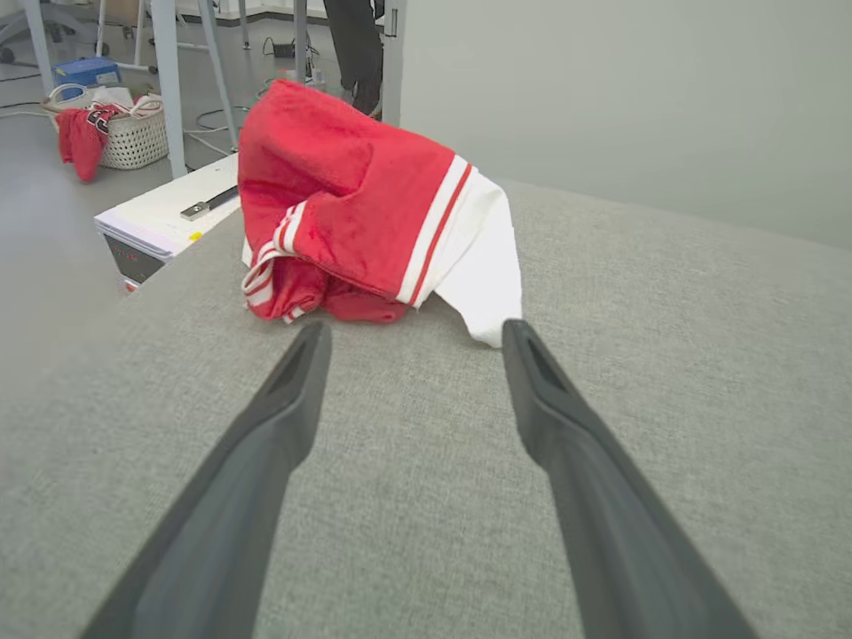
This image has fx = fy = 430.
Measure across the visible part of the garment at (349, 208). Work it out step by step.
Physical span ≈ 17.4 cm
Edge pixels: (241, 196), (511, 227)
Apparent span = √((511 − 241)² + (227 − 196)²) = 272 px
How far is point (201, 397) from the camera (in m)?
0.219
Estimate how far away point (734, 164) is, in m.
0.540
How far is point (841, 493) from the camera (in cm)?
18.5
